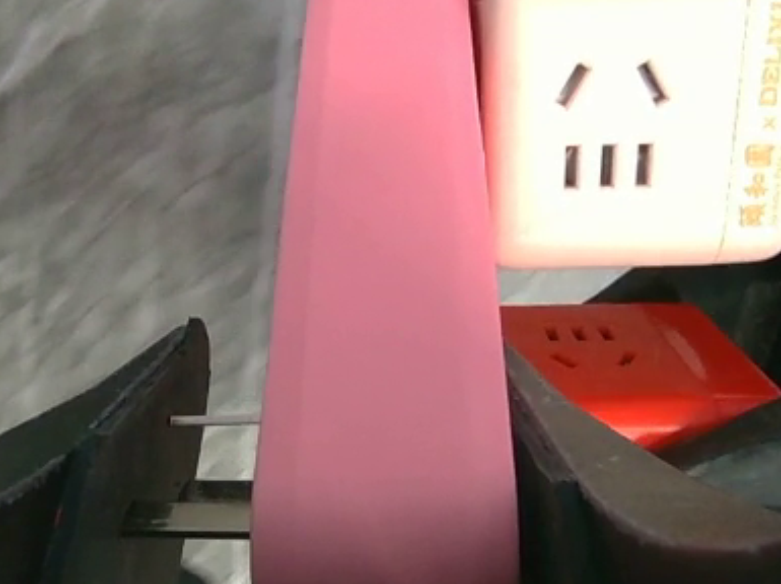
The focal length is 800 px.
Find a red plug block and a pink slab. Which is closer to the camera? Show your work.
Red plug block: pixel (652, 370), depth ≈ 17.0 cm
Pink slab: pixel (382, 532), depth ≈ 9.0 cm
Comparison: 9.0 < 17.0
Closer to the camera: pink slab
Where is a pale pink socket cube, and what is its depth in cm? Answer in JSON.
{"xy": [648, 76], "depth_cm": 13.6}
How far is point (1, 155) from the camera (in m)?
0.188
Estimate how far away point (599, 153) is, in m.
0.137
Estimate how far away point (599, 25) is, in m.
0.131
